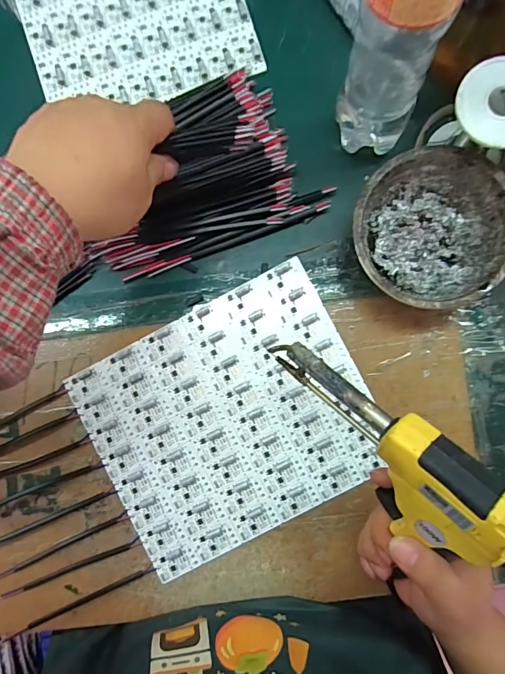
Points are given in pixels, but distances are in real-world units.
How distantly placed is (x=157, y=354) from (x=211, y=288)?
0.078 metres

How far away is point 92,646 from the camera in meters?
0.288

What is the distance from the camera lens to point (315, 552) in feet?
1.039

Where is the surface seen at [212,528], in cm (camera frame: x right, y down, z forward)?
(-3.6, 17.2, 32.4)

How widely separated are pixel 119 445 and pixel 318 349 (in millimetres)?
198

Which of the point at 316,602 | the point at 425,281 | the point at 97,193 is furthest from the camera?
the point at 425,281

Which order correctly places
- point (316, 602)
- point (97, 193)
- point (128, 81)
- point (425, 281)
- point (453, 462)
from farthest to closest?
point (128, 81) → point (425, 281) → point (316, 602) → point (97, 193) → point (453, 462)

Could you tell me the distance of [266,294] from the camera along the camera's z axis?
367mm

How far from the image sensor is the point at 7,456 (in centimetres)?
34.7

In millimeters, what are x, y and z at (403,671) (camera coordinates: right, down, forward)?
(106, 234, 238)

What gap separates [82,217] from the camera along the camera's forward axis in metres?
0.244

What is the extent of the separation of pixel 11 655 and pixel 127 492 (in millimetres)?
445

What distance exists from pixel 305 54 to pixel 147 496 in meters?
0.422

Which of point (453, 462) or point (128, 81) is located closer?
point (453, 462)

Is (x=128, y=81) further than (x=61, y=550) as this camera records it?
Yes

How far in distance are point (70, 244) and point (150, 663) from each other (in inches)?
11.26

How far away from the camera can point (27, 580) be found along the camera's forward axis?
31.9 cm

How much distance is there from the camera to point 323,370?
10.27 inches

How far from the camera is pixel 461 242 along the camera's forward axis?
368 millimetres

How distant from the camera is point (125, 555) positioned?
1.062 feet

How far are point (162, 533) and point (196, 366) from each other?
0.502 feet

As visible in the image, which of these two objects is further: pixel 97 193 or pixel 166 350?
pixel 166 350

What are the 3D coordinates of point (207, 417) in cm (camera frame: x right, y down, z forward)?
(-4.1, 7.6, 34.6)
